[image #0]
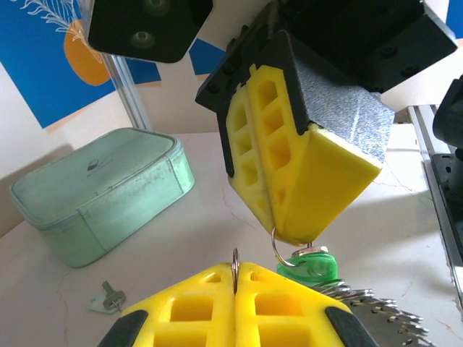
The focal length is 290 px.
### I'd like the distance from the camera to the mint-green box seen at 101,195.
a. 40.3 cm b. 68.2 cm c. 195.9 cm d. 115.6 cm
a.

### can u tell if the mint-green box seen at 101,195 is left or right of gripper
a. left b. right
a.

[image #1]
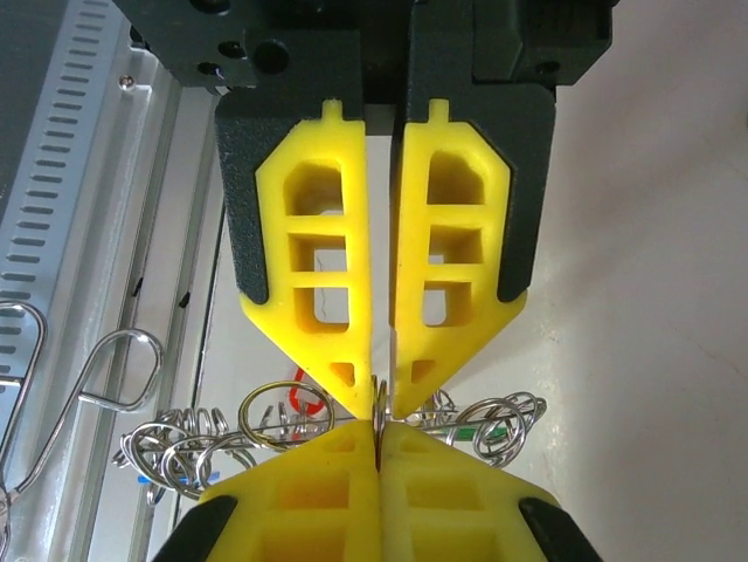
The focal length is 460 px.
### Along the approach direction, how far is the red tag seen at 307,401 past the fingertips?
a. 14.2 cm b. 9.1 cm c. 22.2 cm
a.

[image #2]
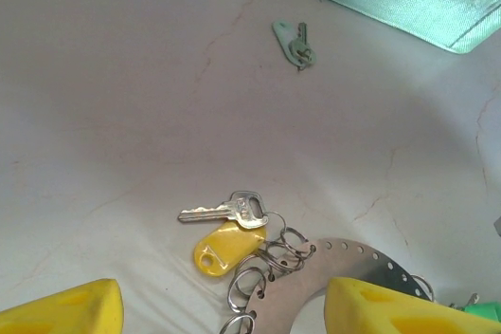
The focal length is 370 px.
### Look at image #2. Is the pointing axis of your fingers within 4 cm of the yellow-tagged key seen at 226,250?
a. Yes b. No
b.

